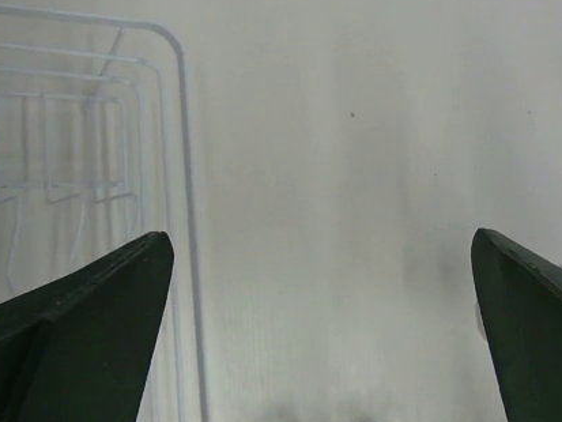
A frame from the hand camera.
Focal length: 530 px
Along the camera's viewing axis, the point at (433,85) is 56 cm out.
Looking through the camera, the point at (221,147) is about 44 cm away.
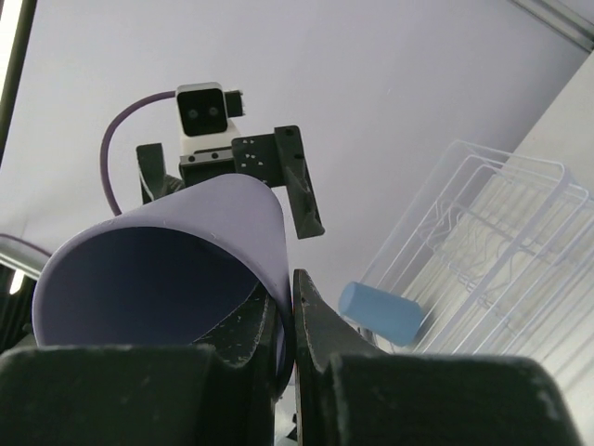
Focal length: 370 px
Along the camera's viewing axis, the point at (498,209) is 62 cm out.
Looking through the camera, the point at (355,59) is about 69 cm away.
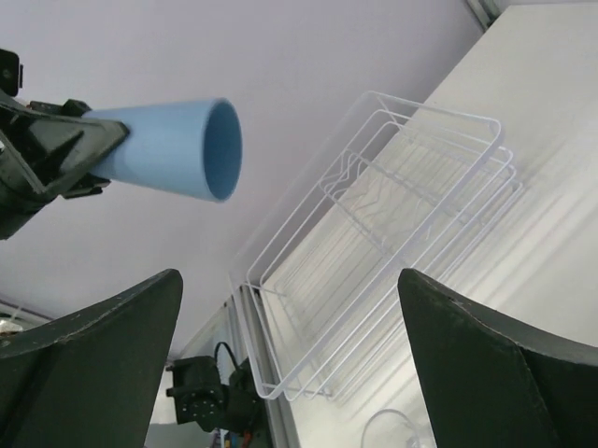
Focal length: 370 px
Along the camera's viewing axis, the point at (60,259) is 72 cm out.
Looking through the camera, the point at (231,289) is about 84 cm away.
